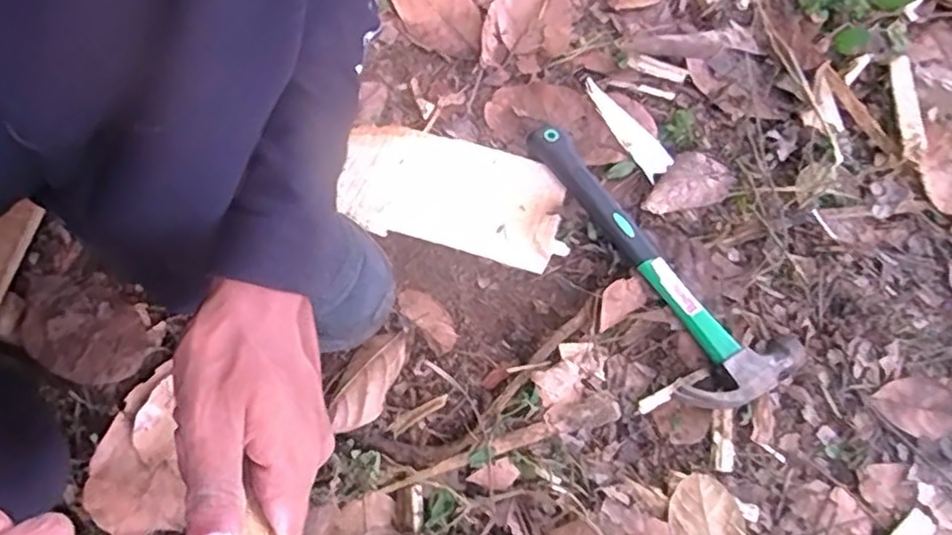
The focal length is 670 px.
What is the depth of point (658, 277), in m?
0.506
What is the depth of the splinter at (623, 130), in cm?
57.5
